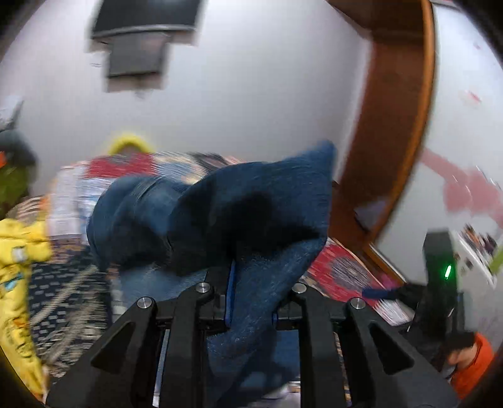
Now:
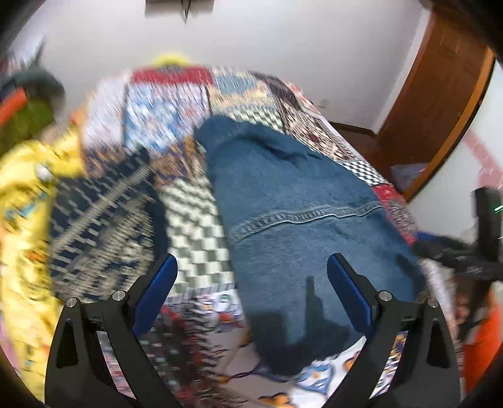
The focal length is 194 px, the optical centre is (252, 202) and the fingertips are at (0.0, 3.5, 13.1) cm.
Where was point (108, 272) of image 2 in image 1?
[75, 345]
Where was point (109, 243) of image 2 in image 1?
[74, 323]
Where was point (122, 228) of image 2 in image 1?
[82, 311]
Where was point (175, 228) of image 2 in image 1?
[119, 314]
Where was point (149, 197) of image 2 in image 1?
[101, 287]
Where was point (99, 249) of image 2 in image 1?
[67, 327]
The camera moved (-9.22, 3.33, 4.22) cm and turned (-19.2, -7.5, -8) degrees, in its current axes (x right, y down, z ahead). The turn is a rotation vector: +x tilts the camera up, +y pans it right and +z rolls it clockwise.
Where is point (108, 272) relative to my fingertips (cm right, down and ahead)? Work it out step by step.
In image 1: (75, 345)
Lens distortion: too large to triangulate
Depth ≈ 18.3 cm
Right of the camera ≈ -18.1 cm
Down from the camera ≈ 8.9 cm
Offset = (right, down, depth) − fingertips = (-18.1, 8.9, 18.3) − (0.0, 3.5, 13.1) = (-18.1, 5.4, 5.2) cm
If I closed now, would that point be between the fingertips? no
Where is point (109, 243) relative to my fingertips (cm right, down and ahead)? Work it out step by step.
In image 1: (74, 323)
Lens distortion: too large to triangulate
Depth ≈ 20.9 cm
Right of the camera ≈ -19.6 cm
Down from the camera ≈ 5.7 cm
Offset = (right, down, depth) − fingertips = (-19.6, 5.7, 20.9) − (0.0, 3.5, 13.1) = (-19.6, 2.2, 7.8) cm
If I closed now, would that point be between the fingertips? no
